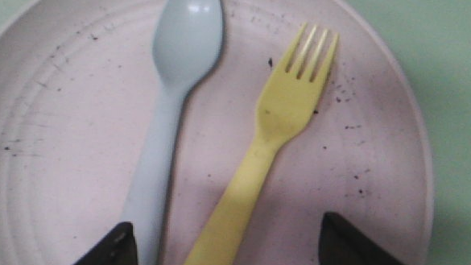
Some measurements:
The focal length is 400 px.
how far ahead of the gripper tips is the spoon located at [187, 47] along its axis
Answer:
0.086 m.
how far to the fork located at [292, 91] from the fingertips
Answer:
0.086 m.
in gripper frame, up/down to the plate located at [63, 85]?
Answer:
Up: 0.029 m.
am I lined up on the spoon located at [187, 47] to within 0.02 m
True or false?
Answer:
False.
Is the plate located at [63, 85] to your left, gripper-wise? True or false?
Answer:
True.
